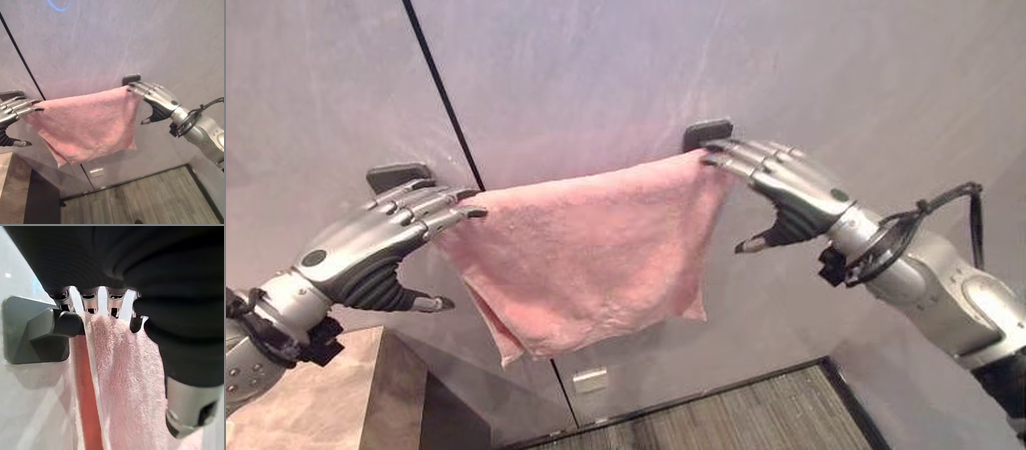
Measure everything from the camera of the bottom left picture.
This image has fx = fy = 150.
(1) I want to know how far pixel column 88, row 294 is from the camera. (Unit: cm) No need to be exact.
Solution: Close to 15 cm.
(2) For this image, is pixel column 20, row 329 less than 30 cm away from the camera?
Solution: yes
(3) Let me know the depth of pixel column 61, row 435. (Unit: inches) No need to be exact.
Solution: Looks like 7 in.
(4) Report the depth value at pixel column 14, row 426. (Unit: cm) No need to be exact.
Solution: It's about 15 cm away.
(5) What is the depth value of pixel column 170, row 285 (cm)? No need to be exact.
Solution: Approximately 6 cm.
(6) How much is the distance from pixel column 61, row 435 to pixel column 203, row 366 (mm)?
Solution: They're about 204 mm apart.
